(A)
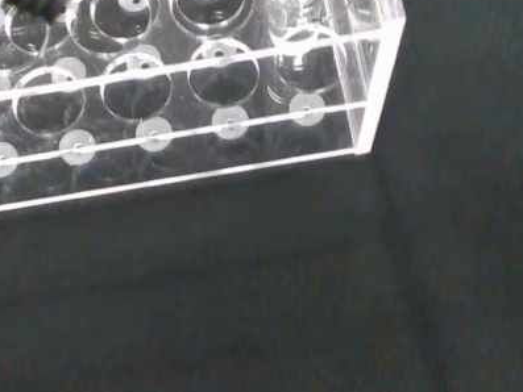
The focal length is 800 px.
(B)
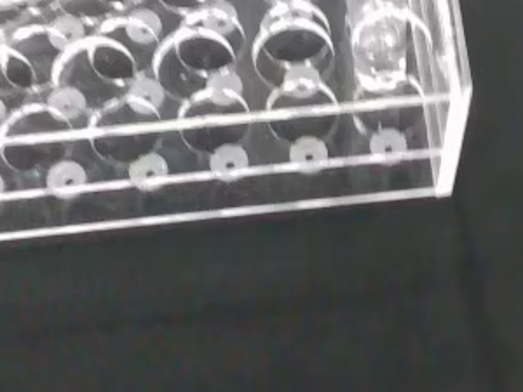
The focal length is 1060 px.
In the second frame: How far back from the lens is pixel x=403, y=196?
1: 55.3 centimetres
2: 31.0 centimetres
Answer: 2
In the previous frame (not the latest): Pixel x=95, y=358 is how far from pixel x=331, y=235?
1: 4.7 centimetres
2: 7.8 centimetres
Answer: 2
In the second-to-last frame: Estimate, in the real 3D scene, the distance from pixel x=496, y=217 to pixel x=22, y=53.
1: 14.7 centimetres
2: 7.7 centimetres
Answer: 1
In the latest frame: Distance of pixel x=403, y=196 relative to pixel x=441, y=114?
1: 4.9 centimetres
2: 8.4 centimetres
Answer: 1
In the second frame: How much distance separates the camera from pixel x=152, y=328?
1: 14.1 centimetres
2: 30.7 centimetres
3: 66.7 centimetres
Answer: 2
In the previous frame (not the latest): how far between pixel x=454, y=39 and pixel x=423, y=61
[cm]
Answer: 1.2 centimetres.
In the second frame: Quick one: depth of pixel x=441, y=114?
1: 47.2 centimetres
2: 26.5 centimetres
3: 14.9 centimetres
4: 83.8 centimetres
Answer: 2
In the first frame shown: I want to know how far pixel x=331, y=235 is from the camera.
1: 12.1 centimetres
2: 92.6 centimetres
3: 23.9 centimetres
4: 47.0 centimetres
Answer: 3
